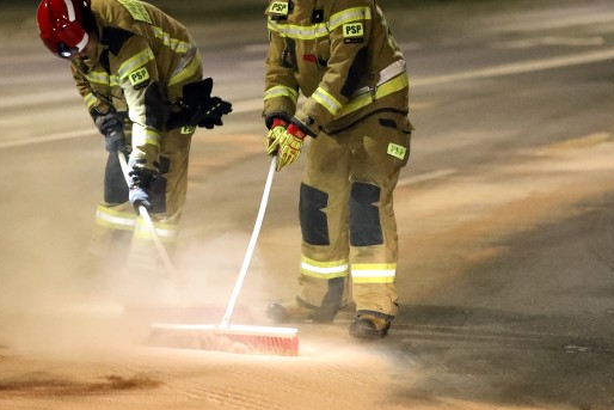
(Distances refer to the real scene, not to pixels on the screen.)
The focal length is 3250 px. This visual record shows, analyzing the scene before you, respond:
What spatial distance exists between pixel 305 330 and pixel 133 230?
5.04 feet

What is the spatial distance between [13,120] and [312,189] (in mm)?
16100

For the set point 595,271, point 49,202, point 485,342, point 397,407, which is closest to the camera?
point 397,407

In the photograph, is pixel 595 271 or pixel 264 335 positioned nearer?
pixel 264 335

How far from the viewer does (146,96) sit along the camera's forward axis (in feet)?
48.3

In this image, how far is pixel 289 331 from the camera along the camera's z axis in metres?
13.6

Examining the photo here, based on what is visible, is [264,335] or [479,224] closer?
[264,335]

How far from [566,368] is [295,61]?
7.53 ft

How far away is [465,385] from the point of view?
504 inches

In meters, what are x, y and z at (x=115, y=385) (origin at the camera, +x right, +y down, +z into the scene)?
(-0.75, 0.71, 12.71)

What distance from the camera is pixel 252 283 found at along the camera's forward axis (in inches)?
668

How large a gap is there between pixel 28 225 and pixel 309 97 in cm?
613

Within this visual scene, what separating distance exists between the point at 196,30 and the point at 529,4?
47.7ft

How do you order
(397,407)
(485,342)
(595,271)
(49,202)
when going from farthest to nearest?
(49,202)
(595,271)
(485,342)
(397,407)

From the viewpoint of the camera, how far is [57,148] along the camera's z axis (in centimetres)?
2708

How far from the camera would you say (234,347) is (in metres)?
13.8

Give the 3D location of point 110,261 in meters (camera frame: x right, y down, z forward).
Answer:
(-0.99, 0.28, 16.30)

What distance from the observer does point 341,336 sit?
14.6m

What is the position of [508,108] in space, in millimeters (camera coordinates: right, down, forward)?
(2004, -963, 32362)

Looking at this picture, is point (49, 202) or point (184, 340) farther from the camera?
point (49, 202)

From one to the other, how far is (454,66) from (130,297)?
83.2ft

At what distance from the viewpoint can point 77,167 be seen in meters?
24.9

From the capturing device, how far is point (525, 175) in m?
24.3
